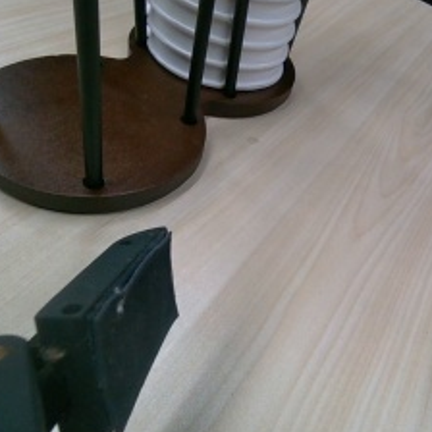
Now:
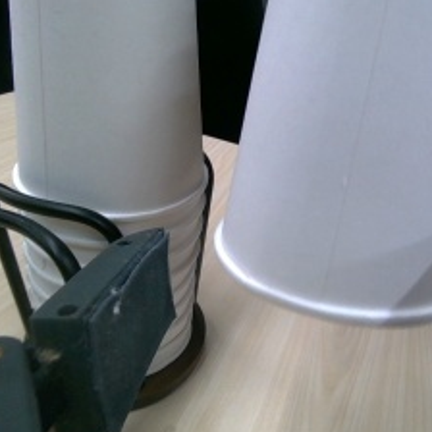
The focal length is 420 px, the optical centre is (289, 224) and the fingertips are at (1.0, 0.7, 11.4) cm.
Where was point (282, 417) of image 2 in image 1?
[356, 163]
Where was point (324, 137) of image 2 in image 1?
out of view
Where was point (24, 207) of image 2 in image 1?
out of view
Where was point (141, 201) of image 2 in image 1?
out of view
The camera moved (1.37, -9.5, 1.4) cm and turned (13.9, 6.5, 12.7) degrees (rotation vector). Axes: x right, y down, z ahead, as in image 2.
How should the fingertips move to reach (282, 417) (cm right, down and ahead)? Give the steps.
Same point in image 1: (356, 163)
Lens distortion: small
With the camera's turn undone = (356, 163) rotated by (-13.9, -6.5, -12.7) degrees = (304, 257)
Parallax in y = 257 - 417 = -160 px
Pixels from centre = 257 - 224 = 33 px
Depth = (focal length * move down - pixels from centre * move ahead) / parallax = (420 * (-9.5) - 33 * 1.4) / (-160) = (-3990 - 46.2) / (-160) = -4036.2 / (-160) = 25.2 cm
Right of the camera = (x - centre x) * depth / focal length = (282 - 289) * 25.2 / 420 = -0.4 cm
Down from the camera = (y - centre y) * depth / focal length = (417 - 224) * 25.2 / 420 = 11.6 cm
Offset = (right, down, depth) - fingertips = (-0.4, 11.6, 25.2) - (1.0, 0.7, 11.4) = (-1.4, 10.9, 13.8) cm
If I closed now, would that point be between the fingertips? no
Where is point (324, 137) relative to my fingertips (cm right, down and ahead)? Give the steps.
Same point in image 1: out of view, so can't triangulate
Estimated depth ≈ 9.7 cm
Right of the camera = (x - centre x) * depth / focal length = (324 - 289) * 9.7 / 420 = 0.8 cm
Down from the camera = (y - centre y) * depth / focal length = (137 - 224) * 9.7 / 420 = -2.0 cm
Offset = (right, down, depth) - fingertips = (0.8, -2.0, 9.7) - (1.0, 0.7, 11.4) = (-0.2, -2.7, -1.7) cm
If I closed now, would that point be between the fingertips? no
